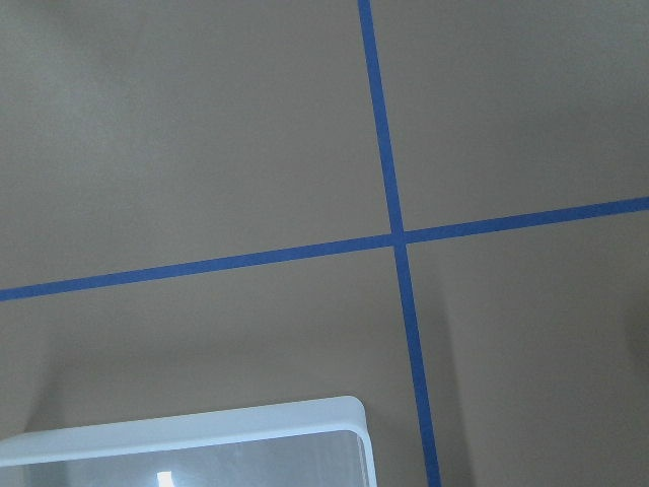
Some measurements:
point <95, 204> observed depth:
0.407 meters.
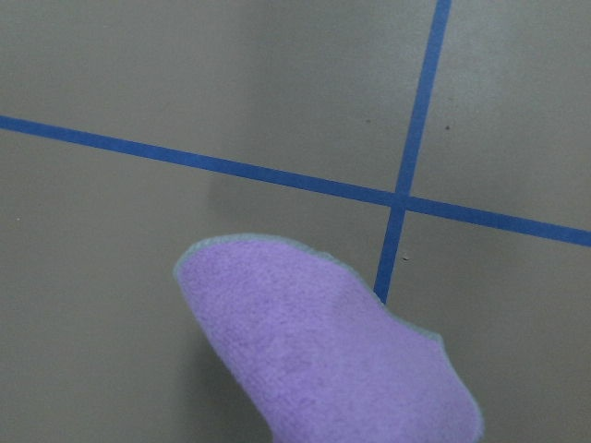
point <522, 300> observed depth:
0.281 meters.
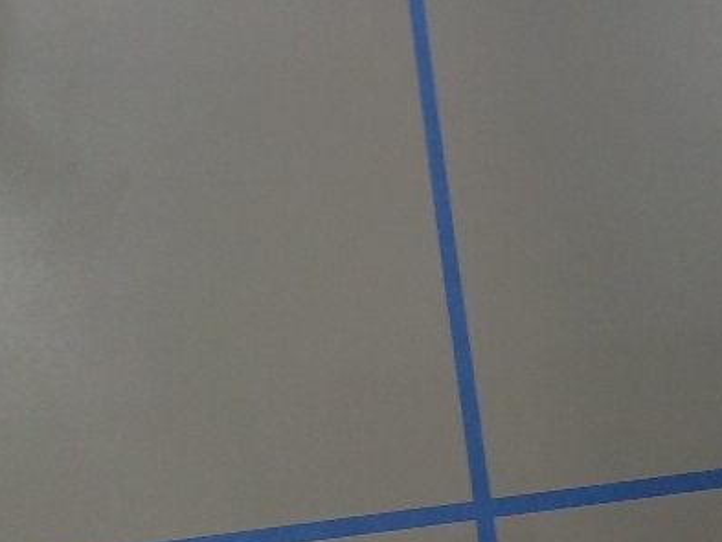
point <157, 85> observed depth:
0.550 meters.
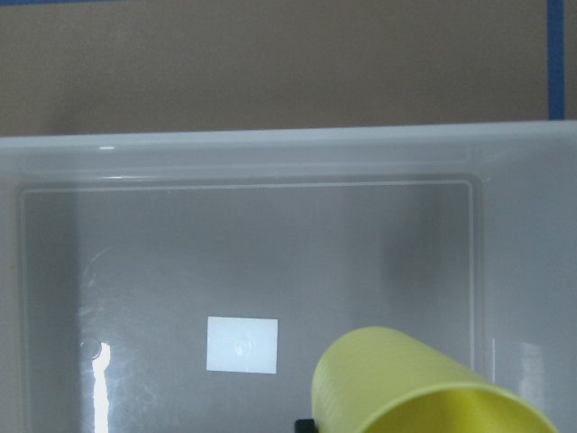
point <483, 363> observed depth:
0.261 meters.
